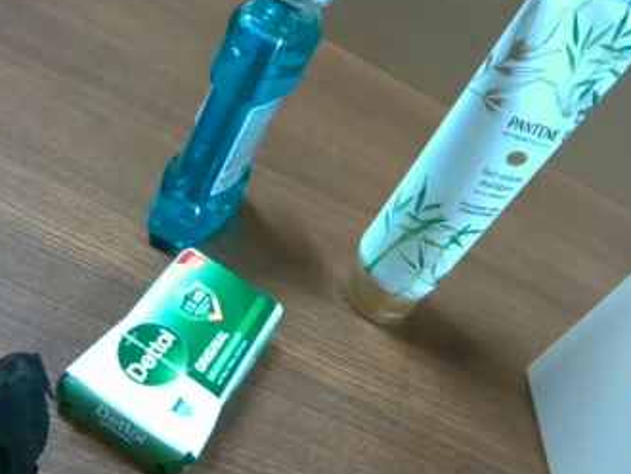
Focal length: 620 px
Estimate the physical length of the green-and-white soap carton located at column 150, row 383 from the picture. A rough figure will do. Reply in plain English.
Estimated 86 mm.
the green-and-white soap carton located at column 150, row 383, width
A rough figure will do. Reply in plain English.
Approximately 52 mm.
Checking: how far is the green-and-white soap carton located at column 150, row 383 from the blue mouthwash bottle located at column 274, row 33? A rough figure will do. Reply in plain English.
~146 mm
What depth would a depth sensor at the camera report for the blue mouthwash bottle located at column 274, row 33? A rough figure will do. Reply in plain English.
Its depth is about 259 mm.
